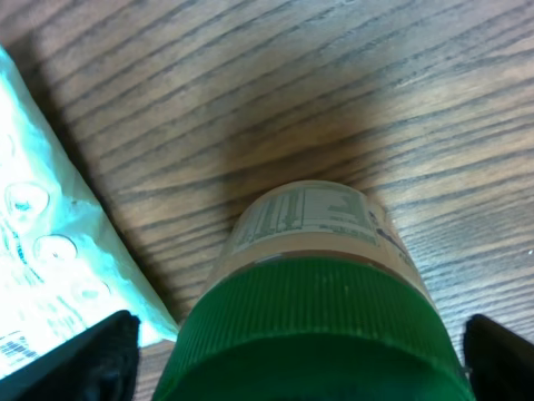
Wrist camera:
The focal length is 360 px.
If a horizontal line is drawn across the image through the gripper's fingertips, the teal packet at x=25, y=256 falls above it.
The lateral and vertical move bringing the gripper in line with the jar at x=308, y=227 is 0.0 inches to the left and 1.1 inches up.
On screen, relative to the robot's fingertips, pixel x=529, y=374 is lower.
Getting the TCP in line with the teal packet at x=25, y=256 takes 3.7 inches to the left and 0.2 inches up.
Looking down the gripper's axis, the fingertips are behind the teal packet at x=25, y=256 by 1.1 inches.
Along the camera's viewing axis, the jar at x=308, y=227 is 3.5 inches out.
